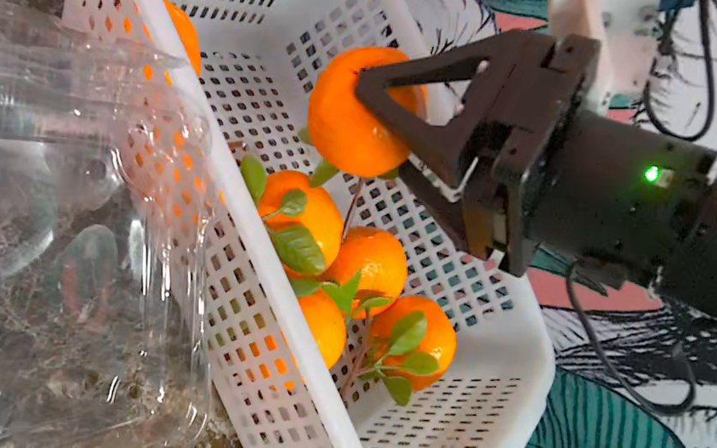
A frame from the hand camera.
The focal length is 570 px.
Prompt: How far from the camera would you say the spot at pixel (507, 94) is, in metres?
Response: ~0.238 metres

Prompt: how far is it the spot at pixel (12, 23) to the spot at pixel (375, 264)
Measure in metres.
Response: ~0.239 metres

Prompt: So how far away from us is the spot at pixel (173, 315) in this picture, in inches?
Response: ~12.1 inches

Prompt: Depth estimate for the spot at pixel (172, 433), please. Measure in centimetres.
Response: ~27.5 centimetres

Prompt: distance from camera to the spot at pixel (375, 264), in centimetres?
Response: ~36.4 centimetres

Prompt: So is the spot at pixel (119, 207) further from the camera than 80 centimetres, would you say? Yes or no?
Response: no

